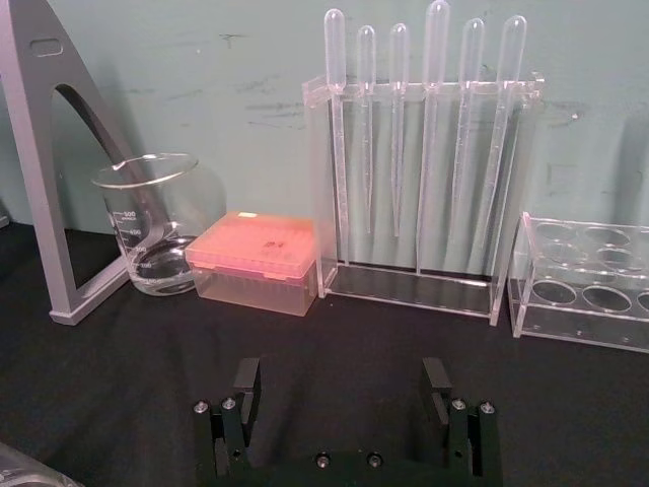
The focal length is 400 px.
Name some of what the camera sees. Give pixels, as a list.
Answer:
- straight-sided clear glass beaker (153, 224)

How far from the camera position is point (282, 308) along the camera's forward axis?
35.3cm

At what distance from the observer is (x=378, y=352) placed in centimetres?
30.6

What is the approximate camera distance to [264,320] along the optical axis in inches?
13.72

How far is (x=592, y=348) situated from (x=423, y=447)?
6.14 inches

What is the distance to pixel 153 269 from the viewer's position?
0.371 meters

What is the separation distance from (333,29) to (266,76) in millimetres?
73

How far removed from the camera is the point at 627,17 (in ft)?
0.845

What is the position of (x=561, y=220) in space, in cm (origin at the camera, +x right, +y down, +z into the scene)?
(20.1, -1.9, 33.3)

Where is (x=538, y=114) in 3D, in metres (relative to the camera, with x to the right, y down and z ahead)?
(0.154, -0.092, 0.280)

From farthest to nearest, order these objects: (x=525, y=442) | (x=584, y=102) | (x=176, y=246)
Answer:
(x=176, y=246), (x=584, y=102), (x=525, y=442)

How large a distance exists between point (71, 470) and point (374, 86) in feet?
1.063

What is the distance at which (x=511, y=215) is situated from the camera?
1.035 ft

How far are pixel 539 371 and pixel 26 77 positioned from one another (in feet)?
1.421

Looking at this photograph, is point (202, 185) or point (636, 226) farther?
point (202, 185)

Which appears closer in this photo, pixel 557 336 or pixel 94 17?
pixel 557 336

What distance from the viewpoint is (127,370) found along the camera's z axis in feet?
1.005

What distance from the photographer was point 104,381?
29.8 cm
